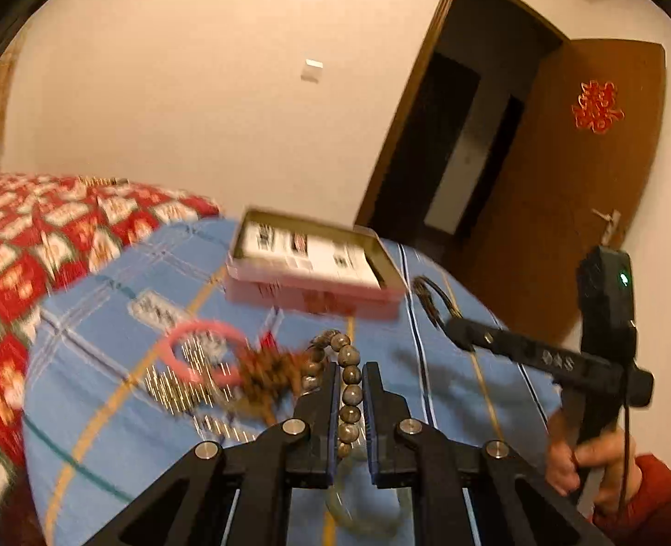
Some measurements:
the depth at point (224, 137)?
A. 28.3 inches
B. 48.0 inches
B
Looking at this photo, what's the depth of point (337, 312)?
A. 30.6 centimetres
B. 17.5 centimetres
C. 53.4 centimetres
A
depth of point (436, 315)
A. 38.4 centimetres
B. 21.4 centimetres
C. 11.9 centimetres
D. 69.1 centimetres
B
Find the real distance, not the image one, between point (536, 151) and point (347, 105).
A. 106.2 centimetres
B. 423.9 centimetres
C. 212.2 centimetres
A
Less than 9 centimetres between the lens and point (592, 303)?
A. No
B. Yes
A
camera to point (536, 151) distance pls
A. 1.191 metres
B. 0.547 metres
A
